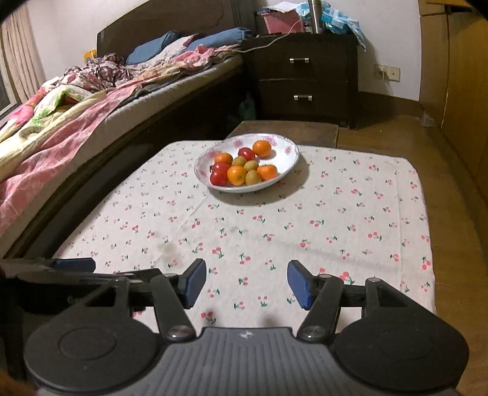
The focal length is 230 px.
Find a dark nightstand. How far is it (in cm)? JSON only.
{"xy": [304, 77], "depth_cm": 94.0}
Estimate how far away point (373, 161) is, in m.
0.36
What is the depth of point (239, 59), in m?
0.94
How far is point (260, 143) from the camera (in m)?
0.41
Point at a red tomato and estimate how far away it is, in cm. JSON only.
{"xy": [244, 151], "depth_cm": 41.1}
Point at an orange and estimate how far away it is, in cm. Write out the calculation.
Location: (236, 174)
Opposite edges: (226, 173), (245, 177)
Size in the image = sqrt((245 - 226)^2 + (177 - 173)^2) = 19 px
True size: about 3.0 cm
Distance from the camera = focal length * true size / size in the image = 230 * 3.0 / 19 = 36.3 cm
